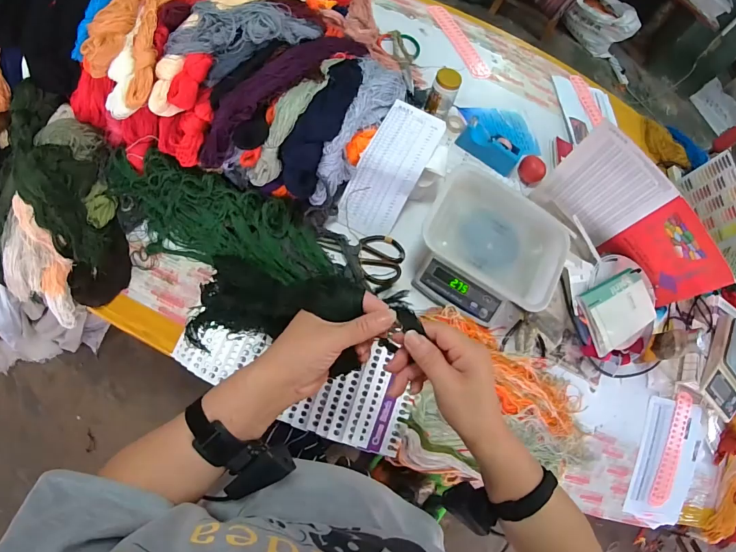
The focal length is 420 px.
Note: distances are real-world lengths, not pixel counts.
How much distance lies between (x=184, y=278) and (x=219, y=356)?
0.182m

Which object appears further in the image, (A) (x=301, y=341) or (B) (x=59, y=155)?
(B) (x=59, y=155)

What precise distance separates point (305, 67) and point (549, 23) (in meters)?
1.923

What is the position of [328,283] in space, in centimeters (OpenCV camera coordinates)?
(-3.6, 0.7, 38.8)

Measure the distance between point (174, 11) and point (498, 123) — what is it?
2.655 feet

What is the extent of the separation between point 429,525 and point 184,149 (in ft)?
2.436

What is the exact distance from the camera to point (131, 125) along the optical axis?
2.210 feet

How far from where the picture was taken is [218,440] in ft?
1.079

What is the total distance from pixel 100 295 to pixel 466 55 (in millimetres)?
1116

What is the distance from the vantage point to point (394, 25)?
1042mm

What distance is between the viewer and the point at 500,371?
78.9cm

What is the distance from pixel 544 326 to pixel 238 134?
734 millimetres

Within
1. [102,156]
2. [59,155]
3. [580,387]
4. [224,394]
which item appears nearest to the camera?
[224,394]

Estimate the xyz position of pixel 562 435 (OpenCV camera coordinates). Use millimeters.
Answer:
(425, 337, 793)

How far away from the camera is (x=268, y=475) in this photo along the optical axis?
0.339 metres

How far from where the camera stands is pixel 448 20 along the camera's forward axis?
1.074m

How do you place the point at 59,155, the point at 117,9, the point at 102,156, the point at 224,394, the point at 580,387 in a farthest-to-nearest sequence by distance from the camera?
1. the point at 580,387
2. the point at 102,156
3. the point at 59,155
4. the point at 117,9
5. the point at 224,394

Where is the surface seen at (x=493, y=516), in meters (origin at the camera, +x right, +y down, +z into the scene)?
(0.134, 0.244, 0.369)

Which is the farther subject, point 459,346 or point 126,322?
point 126,322

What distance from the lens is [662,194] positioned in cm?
72.0

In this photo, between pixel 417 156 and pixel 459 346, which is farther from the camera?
pixel 417 156

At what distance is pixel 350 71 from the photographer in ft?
2.373

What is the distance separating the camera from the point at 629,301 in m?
0.824
